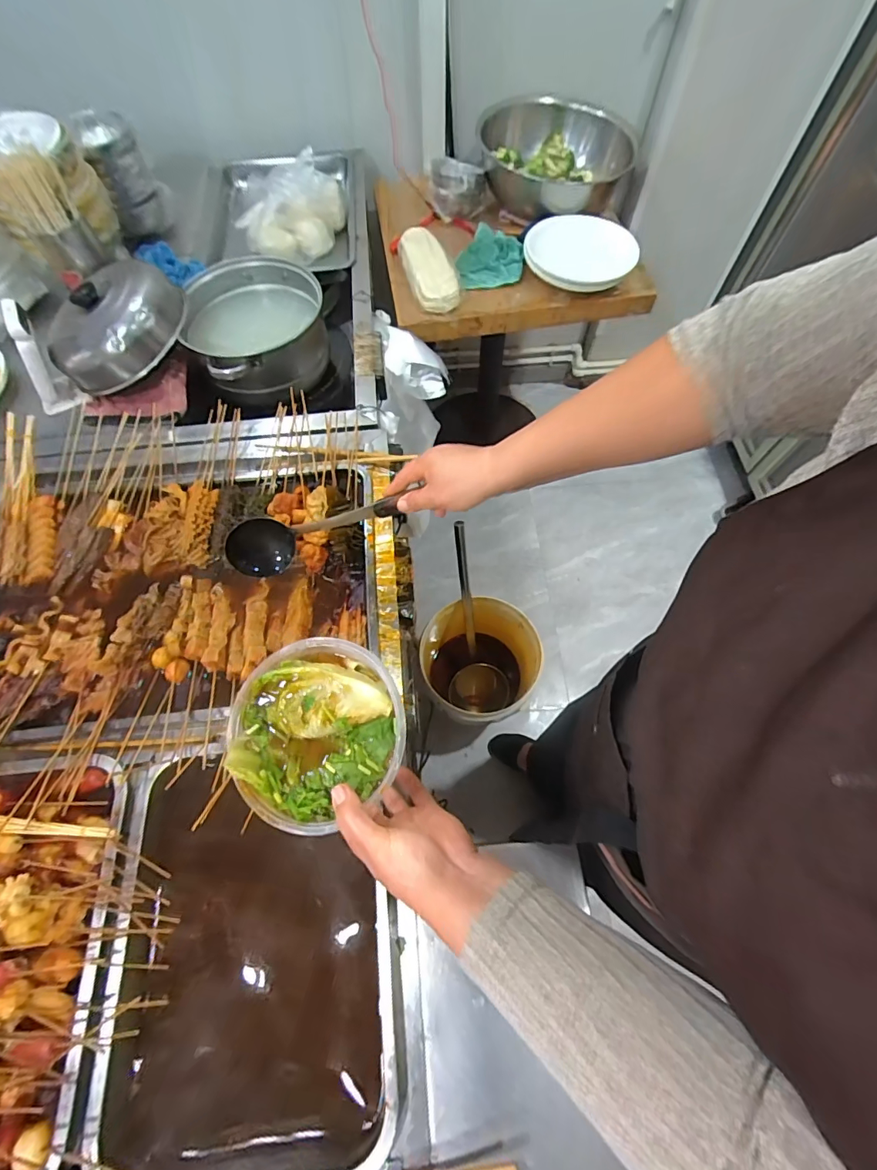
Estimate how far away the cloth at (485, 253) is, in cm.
109.5
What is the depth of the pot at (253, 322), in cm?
88.1
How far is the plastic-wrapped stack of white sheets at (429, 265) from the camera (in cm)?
107.0
